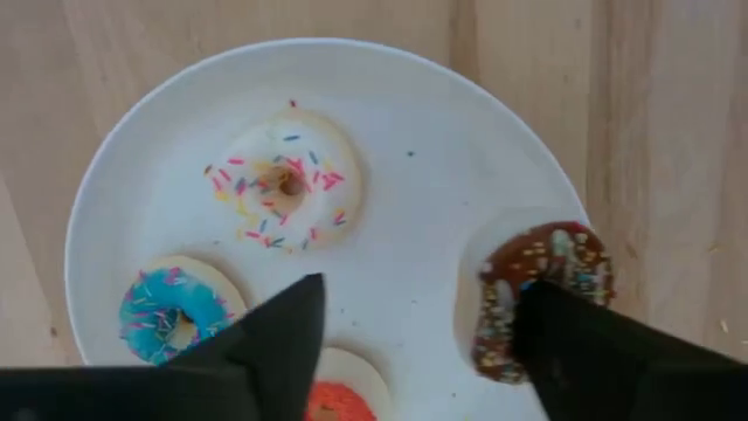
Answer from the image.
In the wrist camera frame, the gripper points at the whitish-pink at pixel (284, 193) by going up.
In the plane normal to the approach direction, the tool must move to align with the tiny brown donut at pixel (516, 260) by 22mm right and 16mm up.
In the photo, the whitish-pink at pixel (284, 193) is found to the left of the gripper.
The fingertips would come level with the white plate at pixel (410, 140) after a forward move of 30mm.
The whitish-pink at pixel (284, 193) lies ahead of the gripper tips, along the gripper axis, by 29mm.
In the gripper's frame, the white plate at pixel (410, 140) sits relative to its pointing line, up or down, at 35mm up.
